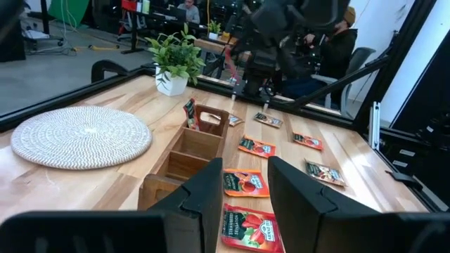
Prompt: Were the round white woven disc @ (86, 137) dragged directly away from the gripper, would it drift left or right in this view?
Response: left

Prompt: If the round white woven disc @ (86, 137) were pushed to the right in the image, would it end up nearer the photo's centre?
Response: yes

